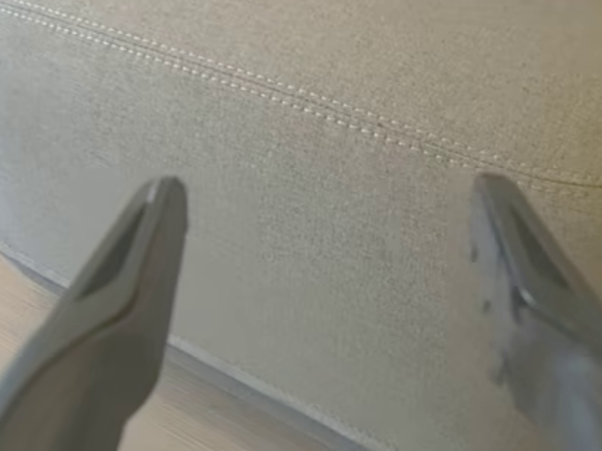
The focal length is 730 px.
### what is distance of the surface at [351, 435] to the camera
about 47.2 centimetres

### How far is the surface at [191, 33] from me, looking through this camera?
about 40.1 centimetres

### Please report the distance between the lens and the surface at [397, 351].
about 39.8 centimetres

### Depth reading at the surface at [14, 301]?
about 71.4 centimetres

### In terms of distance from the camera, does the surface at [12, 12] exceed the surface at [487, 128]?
yes

